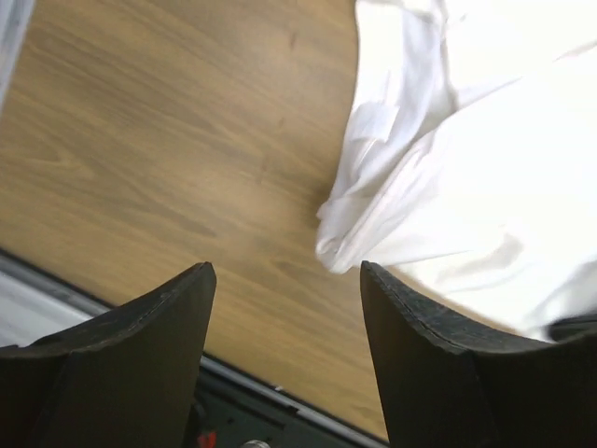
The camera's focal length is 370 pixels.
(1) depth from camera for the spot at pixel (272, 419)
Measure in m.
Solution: About 0.337 m.
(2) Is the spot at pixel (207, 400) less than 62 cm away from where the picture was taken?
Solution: Yes.
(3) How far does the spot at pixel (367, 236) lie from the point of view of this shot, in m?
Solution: Maybe 0.238 m.
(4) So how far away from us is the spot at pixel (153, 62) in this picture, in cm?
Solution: Somewhere near 26.1 cm.
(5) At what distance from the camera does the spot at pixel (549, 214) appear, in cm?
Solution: Estimated at 26.7 cm.
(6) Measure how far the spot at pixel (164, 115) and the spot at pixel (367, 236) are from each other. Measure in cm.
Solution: They're about 17.4 cm apart.
